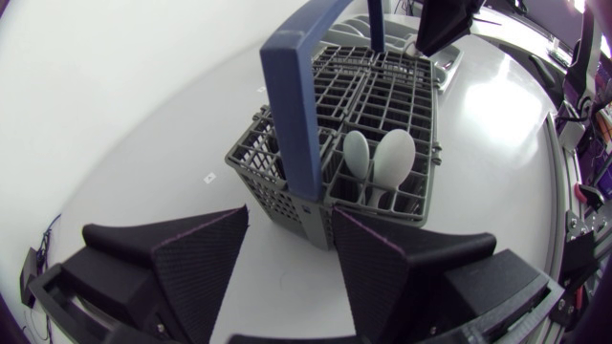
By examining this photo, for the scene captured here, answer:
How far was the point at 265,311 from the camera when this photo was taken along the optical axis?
181 mm

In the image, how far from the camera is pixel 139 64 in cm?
42.8

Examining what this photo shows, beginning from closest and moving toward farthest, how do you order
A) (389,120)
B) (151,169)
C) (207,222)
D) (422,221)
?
1. (207,222)
2. (422,221)
3. (389,120)
4. (151,169)

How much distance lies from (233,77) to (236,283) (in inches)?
19.05

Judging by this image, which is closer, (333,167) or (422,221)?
(422,221)

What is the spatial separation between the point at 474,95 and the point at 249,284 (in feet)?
1.714

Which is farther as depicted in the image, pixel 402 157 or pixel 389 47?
pixel 389 47

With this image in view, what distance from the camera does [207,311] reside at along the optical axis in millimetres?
63

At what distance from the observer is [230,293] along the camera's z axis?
19.8 cm

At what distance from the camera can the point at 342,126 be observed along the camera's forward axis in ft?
0.566

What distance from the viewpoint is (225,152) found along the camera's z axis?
34.5 cm

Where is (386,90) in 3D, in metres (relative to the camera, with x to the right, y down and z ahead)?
(0.081, -0.059, 0.178)

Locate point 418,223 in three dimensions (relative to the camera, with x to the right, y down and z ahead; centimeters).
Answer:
(6.9, 3.9, 10.6)

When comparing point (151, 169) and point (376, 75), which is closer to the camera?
point (376, 75)

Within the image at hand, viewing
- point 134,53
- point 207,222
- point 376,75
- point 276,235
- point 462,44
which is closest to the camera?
point 207,222

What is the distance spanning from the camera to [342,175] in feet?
0.468

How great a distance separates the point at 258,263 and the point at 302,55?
0.218 metres

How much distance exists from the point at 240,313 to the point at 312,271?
3.65 inches

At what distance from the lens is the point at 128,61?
400 millimetres

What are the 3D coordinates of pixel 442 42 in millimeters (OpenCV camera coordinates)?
(147, -115, 161)

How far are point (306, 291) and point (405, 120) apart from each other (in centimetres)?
18.7

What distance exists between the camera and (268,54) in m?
0.078

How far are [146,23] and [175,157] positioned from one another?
38.8 centimetres
